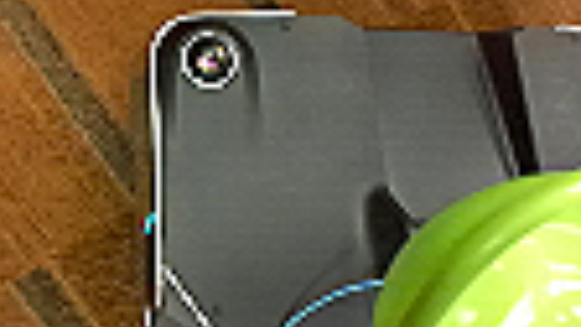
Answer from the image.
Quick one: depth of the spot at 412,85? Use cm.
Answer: 55.7 cm.
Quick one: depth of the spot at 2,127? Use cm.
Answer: 66.0 cm.
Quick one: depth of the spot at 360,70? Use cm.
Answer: 52.5 cm.
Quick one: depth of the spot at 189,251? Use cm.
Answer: 41.7 cm.
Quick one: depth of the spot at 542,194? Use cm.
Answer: 11.4 cm.
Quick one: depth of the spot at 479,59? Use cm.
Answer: 59.3 cm.
